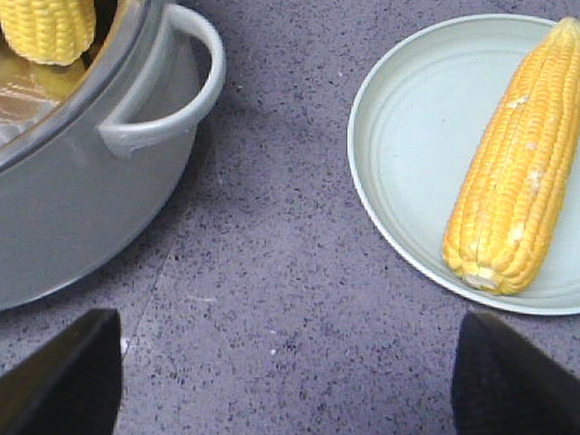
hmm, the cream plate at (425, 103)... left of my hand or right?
Right
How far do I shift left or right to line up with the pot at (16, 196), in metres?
0.109 m left
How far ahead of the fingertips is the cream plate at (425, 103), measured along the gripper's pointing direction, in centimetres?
Approximately 28.7 cm
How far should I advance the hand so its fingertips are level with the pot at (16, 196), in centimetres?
Approximately 13.3 cm
